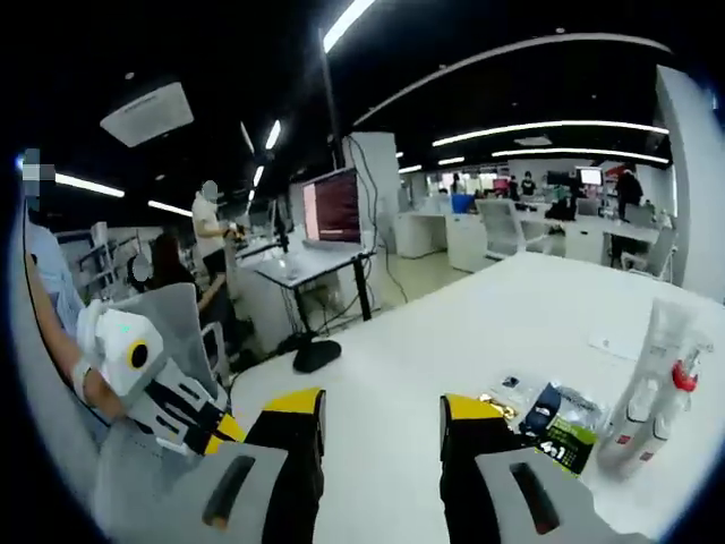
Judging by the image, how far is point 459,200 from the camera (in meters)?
2.741

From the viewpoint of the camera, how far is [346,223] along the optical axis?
2.211 ft

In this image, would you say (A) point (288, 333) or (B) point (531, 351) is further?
(A) point (288, 333)

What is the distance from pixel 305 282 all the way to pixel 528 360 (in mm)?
494

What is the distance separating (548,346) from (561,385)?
10.9 cm

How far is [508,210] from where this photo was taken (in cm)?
156.0

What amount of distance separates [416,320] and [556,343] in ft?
1.017

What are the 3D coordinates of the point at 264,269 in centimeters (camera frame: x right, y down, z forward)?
(-36.2, -4.8, 69.9)

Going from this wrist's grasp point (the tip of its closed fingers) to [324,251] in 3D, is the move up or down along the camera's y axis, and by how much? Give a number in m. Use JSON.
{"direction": "up", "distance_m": 0.160}

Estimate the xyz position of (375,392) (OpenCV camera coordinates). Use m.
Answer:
(-0.005, 0.164, 0.338)

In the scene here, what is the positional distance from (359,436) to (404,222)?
3.425m

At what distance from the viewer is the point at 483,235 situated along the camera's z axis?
234.8cm

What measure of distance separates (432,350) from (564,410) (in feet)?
0.848

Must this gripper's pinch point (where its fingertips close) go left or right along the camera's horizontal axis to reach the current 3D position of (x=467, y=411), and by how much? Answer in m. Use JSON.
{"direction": "right", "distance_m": 0.025}

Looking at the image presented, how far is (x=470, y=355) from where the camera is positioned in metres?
0.383

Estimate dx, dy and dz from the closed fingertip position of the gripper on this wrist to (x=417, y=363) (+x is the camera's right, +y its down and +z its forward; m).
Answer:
(0.055, 0.080, 0.264)

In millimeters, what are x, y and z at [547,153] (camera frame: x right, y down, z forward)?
(3812, -2952, 3802)

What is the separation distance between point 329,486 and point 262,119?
380.9 cm

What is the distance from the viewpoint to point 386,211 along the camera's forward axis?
4295 mm

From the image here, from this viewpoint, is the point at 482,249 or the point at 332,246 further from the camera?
the point at 482,249

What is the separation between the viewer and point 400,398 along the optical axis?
1.049 ft

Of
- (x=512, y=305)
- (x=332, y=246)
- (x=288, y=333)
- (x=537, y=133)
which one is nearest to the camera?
(x=512, y=305)

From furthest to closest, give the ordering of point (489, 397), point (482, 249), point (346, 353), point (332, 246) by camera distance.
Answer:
point (482, 249)
point (332, 246)
point (346, 353)
point (489, 397)

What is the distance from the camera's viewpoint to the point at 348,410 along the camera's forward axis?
12.10 inches

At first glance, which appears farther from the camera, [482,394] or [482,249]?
[482,249]

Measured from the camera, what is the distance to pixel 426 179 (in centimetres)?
505.8

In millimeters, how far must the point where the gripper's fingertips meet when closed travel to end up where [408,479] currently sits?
170
